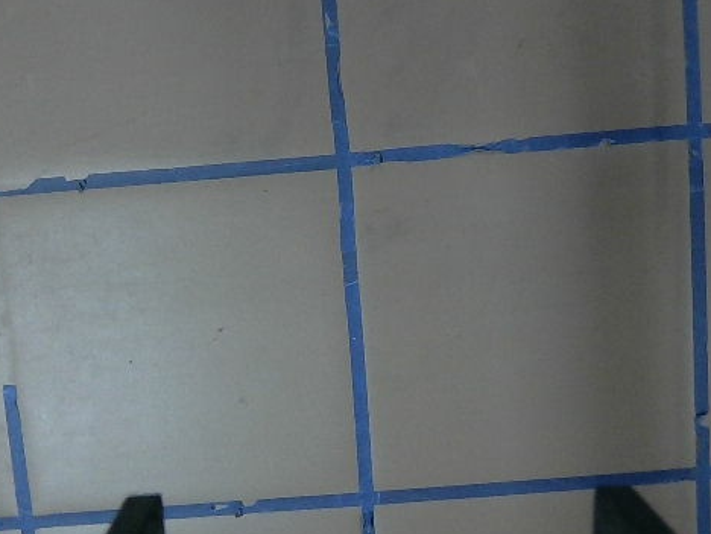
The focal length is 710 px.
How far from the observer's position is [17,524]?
50.1 cm

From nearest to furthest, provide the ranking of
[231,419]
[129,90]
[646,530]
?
[646,530]
[129,90]
[231,419]

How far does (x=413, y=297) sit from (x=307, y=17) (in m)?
0.202

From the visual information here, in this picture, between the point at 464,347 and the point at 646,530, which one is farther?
the point at 464,347

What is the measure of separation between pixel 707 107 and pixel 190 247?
361mm

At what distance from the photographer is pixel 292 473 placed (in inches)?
19.84

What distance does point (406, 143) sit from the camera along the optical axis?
478 millimetres

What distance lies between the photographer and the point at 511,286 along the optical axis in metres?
0.493

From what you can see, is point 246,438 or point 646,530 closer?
point 646,530

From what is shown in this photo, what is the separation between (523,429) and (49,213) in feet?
1.188

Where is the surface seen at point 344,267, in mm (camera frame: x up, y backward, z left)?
(0, -487, 8)

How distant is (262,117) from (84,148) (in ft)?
0.403

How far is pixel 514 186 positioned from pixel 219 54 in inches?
8.58

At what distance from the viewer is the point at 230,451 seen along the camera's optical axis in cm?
50.0

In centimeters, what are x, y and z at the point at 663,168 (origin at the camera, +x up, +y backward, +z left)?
(6.7, -48.6, -20.8)

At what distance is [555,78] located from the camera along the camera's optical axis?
0.477m

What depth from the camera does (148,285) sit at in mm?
484

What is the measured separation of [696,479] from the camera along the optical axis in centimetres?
51.5

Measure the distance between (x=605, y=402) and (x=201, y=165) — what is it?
1.067ft

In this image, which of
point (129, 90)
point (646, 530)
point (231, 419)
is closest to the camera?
point (646, 530)

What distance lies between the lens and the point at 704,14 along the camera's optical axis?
0.475m

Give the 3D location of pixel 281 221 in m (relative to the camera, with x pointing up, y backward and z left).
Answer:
(0.031, -0.482, 0.051)
